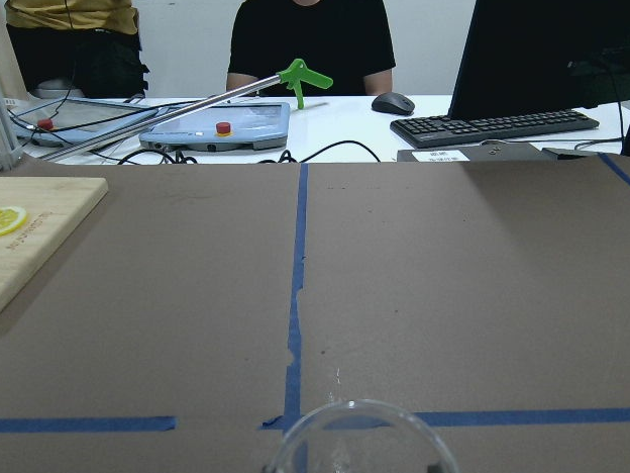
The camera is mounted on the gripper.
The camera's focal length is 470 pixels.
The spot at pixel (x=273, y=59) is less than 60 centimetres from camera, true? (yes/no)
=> no
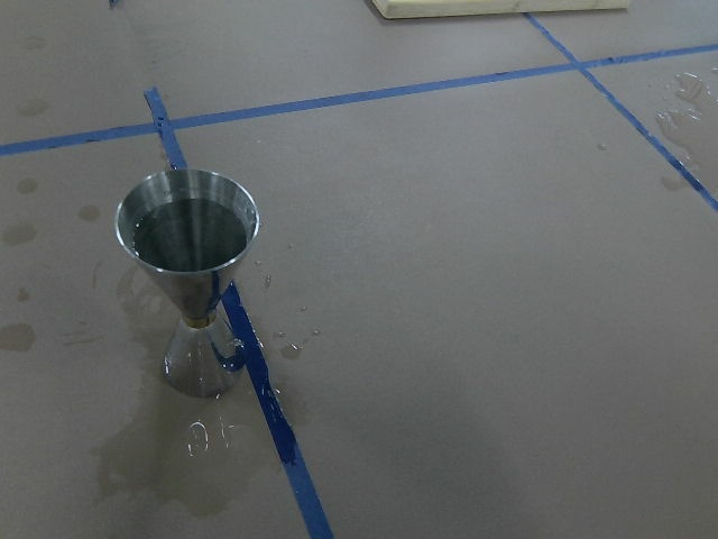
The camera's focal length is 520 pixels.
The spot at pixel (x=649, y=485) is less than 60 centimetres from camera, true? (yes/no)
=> yes
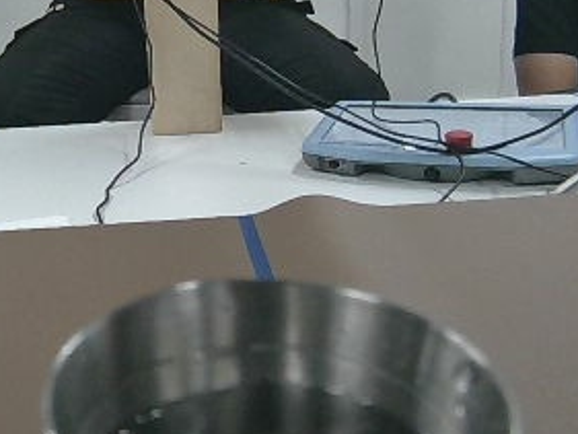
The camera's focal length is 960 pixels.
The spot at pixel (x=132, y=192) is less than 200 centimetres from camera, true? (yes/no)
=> yes
